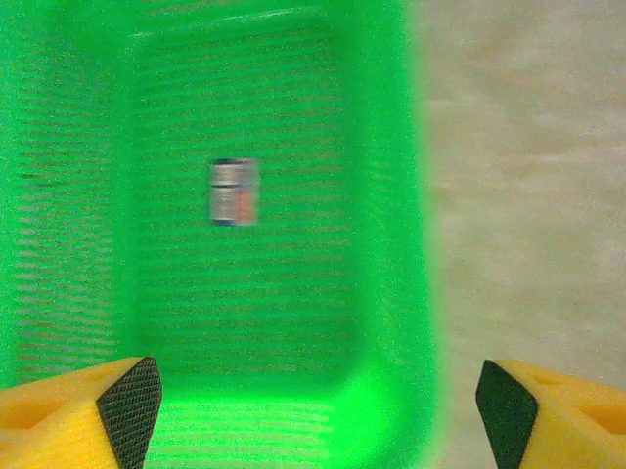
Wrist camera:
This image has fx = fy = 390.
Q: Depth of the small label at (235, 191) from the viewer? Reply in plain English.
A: It's 31 cm away.
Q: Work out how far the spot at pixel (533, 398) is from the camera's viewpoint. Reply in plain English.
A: Somewhere near 7 cm.
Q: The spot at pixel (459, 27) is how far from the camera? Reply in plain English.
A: 30 cm, roughly.
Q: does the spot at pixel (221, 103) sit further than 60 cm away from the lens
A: No
